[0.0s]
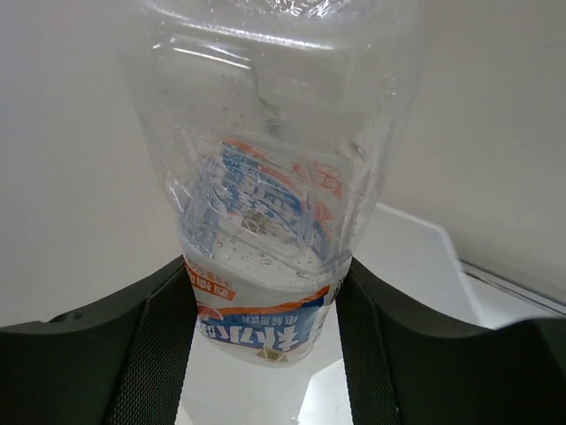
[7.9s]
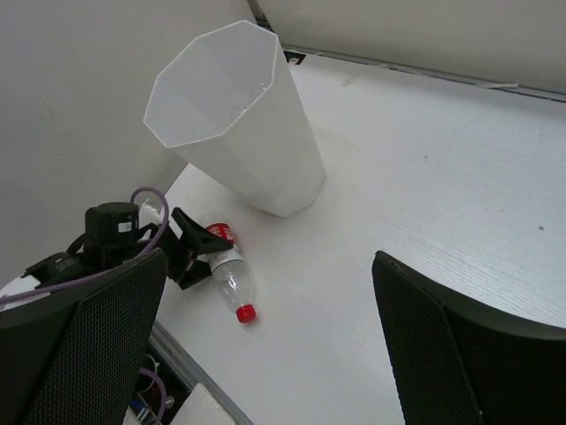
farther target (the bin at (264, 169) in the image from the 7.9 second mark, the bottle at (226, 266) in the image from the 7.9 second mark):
the bottle
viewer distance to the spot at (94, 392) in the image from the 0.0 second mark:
6.6 centimeters
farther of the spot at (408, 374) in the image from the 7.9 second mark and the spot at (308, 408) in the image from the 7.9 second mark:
the spot at (308, 408) in the image from the 7.9 second mark
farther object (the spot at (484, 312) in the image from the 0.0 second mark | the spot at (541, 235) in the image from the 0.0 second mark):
the spot at (484, 312) in the image from the 0.0 second mark
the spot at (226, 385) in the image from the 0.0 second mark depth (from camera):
51.4 centimeters
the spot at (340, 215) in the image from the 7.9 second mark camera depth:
63.0 centimeters
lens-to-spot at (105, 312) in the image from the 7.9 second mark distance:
9.9 centimeters
